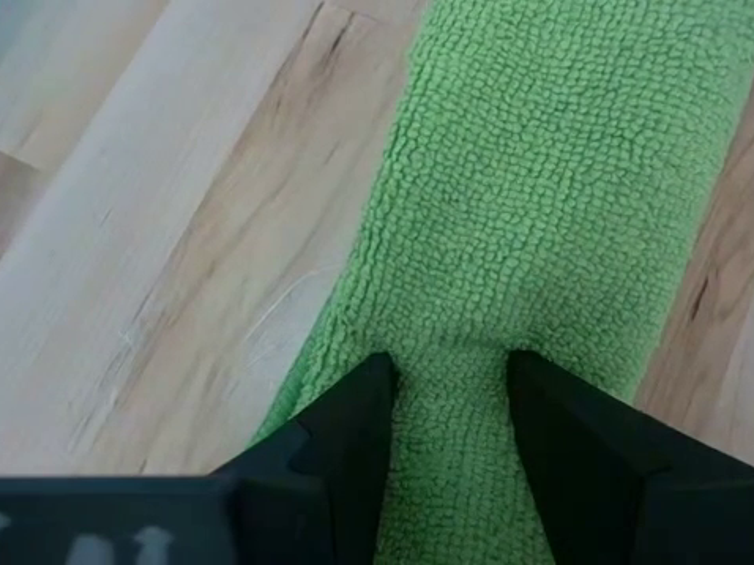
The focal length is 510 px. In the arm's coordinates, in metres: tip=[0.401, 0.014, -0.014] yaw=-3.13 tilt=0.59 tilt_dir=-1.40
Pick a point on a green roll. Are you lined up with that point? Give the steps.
Green roll: at (451, 338)
Going straight down, the gripper lands at: (447, 375)
Error right in the picture ~ 0.001 m
Error up in the picture ~ 0.007 m
Picture right, in the arm's axes = (cos(yaw), sin(yaw)) = (cos(-3.13), sin(-3.13)) = (-1.000, -0.012)
Picture up, in the arm's axes = (-sin(yaw), cos(yaw)) = (0.012, -1.000)
Move = error right * picture right + error up * picture up = 0.001 * (-1.000, -0.012) + 0.007 * (0.012, -1.000) = (-0.001, -0.007) m
Goal = tip + move = (0.401, 0.014) + (-0.001, -0.007) = (0.400, 0.007) m
Length of the move = sqrt((-0.001)**2 + (-0.007)**2) = 0.007 m
Lined up (within 0.02 m)? 0.007 < 0.02, so yes
